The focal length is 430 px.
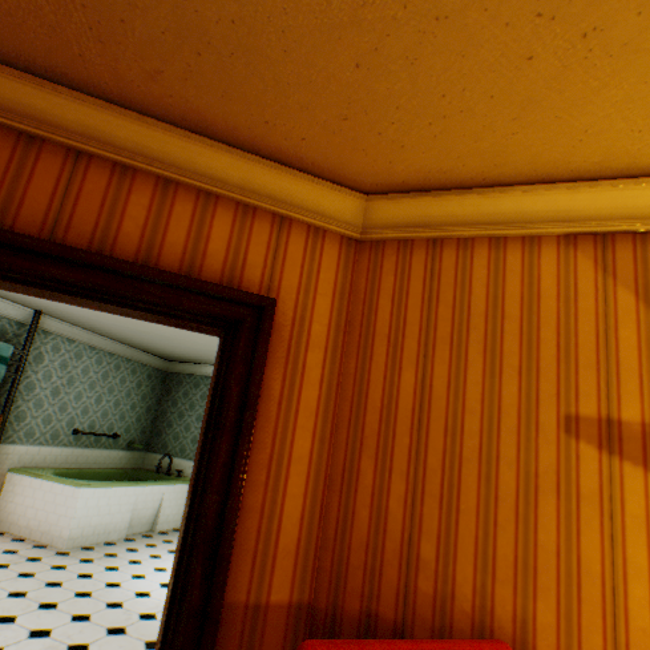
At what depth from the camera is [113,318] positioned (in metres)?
6.27

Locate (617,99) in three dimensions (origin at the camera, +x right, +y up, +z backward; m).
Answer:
(1.11, 0.86, -1.68)

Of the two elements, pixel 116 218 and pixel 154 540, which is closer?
pixel 116 218

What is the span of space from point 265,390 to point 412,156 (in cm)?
136

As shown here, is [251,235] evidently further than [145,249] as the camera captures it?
Yes

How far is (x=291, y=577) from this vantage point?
1.97m

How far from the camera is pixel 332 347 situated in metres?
2.31

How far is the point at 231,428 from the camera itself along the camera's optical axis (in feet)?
6.24

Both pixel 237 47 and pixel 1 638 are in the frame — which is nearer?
pixel 237 47

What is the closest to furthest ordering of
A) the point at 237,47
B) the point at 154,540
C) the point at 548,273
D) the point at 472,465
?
1. the point at 237,47
2. the point at 472,465
3. the point at 548,273
4. the point at 154,540

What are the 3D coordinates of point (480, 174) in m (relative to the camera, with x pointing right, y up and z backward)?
(0.78, 0.75, -2.19)

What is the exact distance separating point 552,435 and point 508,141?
4.36ft

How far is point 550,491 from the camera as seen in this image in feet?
6.07

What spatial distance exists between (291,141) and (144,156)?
73 centimetres

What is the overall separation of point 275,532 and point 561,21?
7.47ft

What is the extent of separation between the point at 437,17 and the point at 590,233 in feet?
4.19

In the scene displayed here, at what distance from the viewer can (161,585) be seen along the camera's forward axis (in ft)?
15.7

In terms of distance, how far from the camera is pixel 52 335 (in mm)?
6835

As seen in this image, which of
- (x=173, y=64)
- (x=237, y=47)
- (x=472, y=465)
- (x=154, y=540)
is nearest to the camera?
(x=237, y=47)

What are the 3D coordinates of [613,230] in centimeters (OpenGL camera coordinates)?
(138, 45, -209)

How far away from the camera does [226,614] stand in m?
1.83

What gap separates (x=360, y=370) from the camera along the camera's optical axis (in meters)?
2.27

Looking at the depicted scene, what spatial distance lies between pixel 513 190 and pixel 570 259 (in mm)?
445
